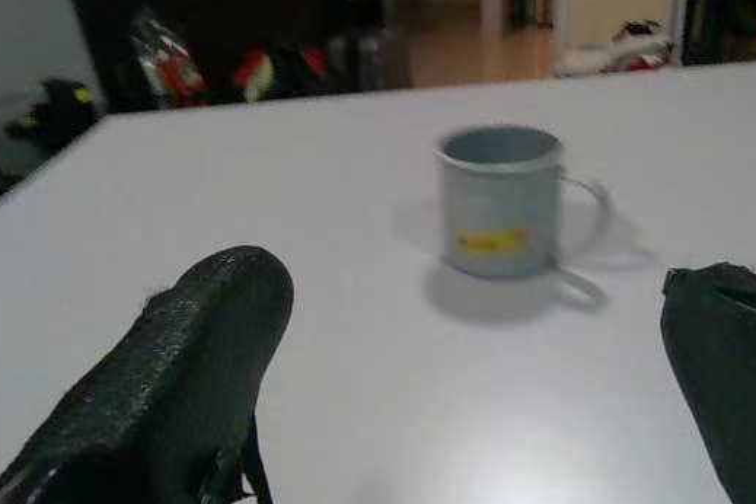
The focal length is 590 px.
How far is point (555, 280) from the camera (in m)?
0.366
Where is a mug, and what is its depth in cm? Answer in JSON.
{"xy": [500, 171], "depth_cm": 31.8}
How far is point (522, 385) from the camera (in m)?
0.293
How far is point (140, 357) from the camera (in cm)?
6.5
